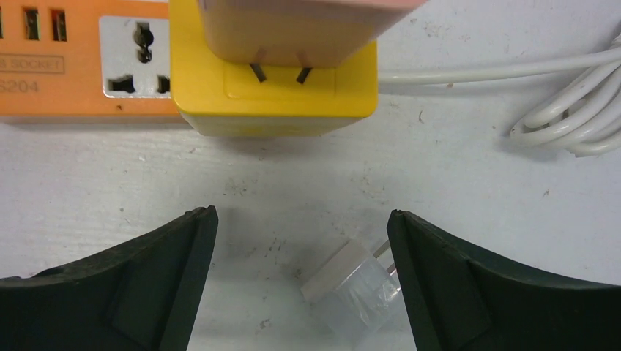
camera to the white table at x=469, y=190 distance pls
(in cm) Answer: 20.6 centimetres
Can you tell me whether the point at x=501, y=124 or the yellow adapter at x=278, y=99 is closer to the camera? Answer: The yellow adapter at x=278, y=99
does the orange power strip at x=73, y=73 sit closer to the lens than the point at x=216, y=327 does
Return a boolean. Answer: True
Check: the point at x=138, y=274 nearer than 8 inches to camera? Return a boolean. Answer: True
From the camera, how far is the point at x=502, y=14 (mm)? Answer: 206 millimetres
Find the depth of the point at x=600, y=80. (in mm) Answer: 186 millimetres
